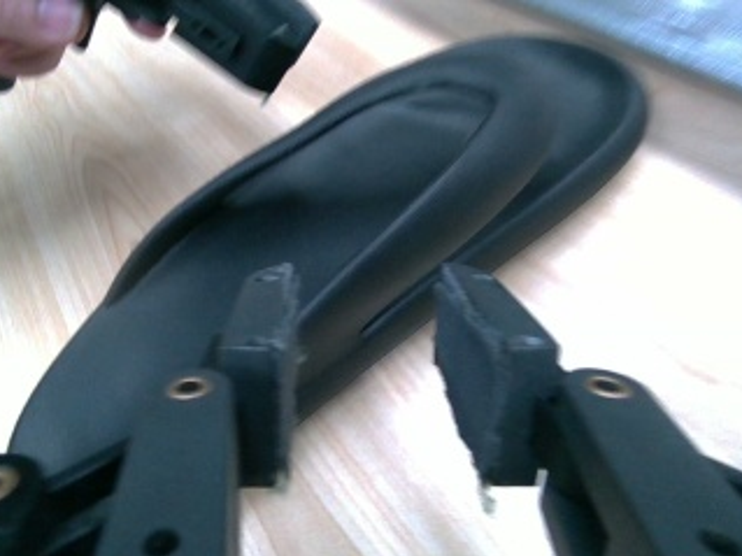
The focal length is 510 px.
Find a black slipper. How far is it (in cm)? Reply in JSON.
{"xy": [522, 105], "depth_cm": 15.5}
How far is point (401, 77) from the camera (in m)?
0.171
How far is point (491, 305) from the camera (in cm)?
8.2
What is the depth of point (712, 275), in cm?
16.9
